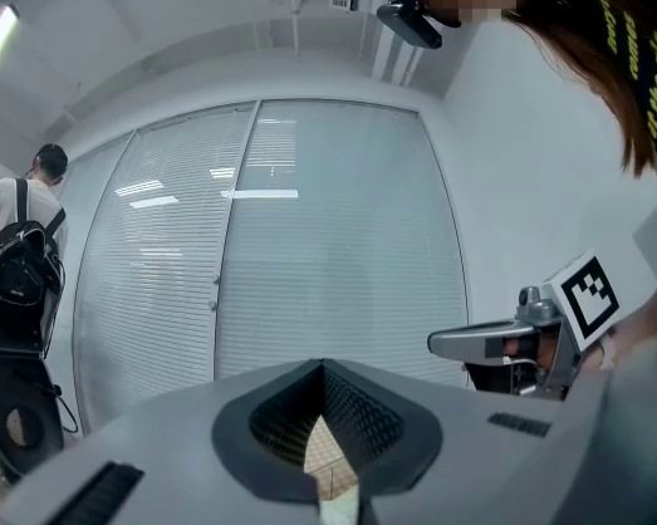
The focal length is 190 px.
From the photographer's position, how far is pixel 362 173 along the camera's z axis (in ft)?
2.895

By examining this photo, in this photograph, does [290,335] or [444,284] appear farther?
[444,284]

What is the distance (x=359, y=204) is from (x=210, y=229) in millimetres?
676

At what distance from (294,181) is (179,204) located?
0.593 m

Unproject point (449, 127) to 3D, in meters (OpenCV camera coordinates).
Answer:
(0.870, -0.979, 1.085)

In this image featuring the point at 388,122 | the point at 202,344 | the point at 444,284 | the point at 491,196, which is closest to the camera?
the point at 202,344

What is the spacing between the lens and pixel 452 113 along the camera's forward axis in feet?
3.598

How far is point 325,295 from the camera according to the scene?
71.2 cm

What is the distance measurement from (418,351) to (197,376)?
2.932 ft

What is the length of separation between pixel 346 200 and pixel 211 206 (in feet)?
2.041

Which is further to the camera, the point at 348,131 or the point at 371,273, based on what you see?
the point at 348,131

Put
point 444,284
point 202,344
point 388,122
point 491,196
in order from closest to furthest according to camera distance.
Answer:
point 202,344, point 444,284, point 491,196, point 388,122

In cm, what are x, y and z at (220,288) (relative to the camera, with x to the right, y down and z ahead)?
(-43.0, 10.0, 68.6)

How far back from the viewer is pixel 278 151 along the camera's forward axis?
0.887 m

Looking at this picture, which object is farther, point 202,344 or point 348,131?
point 348,131

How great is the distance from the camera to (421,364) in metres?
0.664

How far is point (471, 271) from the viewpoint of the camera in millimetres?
790

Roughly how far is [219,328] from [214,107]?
141.6 cm

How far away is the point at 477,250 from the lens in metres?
0.827

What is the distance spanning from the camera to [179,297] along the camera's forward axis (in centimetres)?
66.3

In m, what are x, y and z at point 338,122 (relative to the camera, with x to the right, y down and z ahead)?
(0.064, -0.828, 0.984)

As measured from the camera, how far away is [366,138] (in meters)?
0.959

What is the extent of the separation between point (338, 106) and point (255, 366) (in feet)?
4.904
